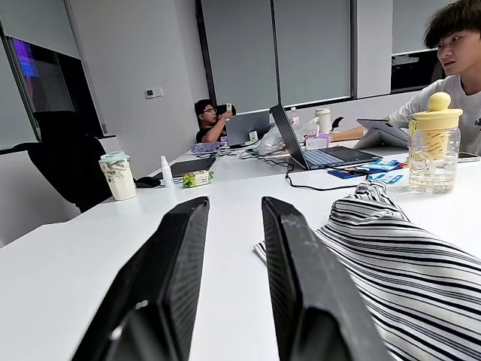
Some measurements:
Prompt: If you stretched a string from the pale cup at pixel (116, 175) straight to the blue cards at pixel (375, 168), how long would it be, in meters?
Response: 0.766m

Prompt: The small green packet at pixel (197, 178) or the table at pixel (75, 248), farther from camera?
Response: the small green packet

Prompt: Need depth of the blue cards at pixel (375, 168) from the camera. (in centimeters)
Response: 66.6cm

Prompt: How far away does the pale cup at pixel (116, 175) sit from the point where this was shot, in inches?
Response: 27.0in

